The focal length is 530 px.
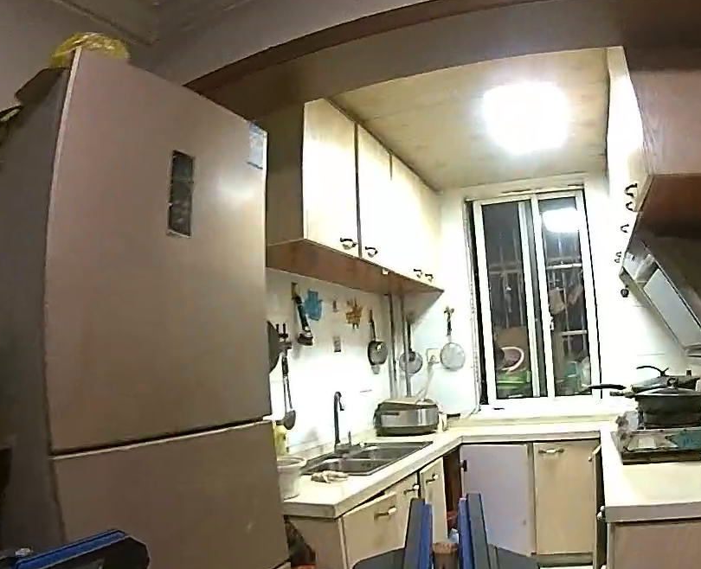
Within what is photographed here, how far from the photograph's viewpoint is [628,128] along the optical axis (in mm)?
1505

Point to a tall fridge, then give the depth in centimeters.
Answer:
(140,345), 89.0 centimeters

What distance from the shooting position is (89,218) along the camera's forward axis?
0.830 metres

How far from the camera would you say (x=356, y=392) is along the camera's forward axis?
114.44 inches

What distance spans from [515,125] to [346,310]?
133.4 centimetres

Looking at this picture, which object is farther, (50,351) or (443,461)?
(443,461)

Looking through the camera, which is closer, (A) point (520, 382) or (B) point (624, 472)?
(B) point (624, 472)

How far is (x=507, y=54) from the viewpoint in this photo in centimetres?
140.6

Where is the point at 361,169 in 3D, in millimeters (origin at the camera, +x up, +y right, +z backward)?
(514, 38, -2356)

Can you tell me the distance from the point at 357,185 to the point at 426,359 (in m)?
1.433

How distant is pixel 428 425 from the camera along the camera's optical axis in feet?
9.603

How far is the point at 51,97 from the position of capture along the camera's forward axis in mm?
854

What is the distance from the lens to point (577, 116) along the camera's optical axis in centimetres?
230.6

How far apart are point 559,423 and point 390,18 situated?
2.276m

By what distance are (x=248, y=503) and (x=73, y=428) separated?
454mm

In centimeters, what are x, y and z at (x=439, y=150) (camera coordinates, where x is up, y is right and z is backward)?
(74.0, 45.9, -281.7)

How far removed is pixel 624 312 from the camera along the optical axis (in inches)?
114.17

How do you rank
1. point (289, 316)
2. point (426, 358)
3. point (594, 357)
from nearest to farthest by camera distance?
point (289, 316), point (594, 357), point (426, 358)
